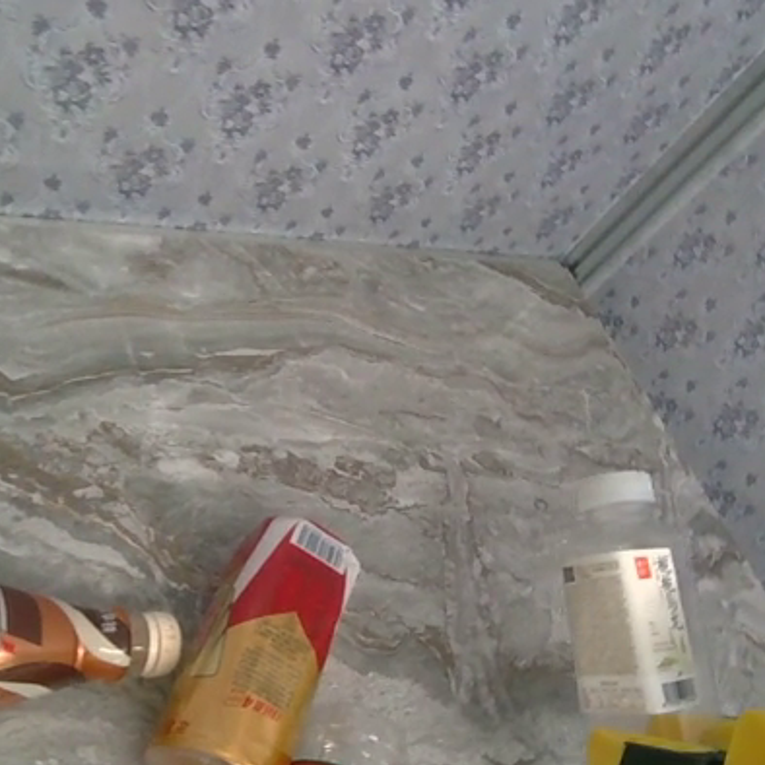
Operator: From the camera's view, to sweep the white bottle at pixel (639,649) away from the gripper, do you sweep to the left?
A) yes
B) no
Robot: B
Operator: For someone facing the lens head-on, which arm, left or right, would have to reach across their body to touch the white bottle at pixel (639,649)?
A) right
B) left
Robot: A
